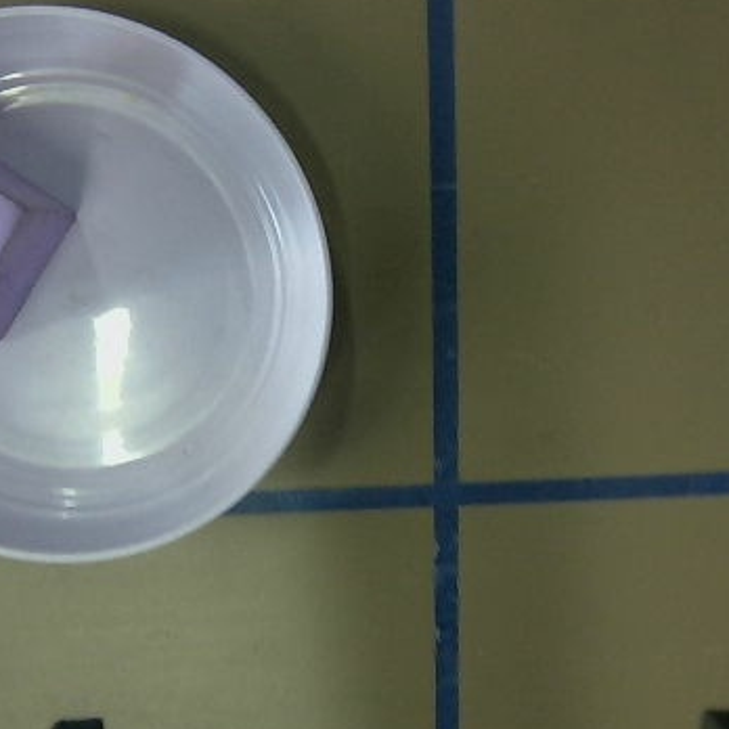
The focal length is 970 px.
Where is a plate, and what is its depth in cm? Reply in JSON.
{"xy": [149, 382], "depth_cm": 37.6}
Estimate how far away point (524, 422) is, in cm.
38.3
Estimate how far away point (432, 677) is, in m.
0.403
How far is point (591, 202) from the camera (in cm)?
36.7
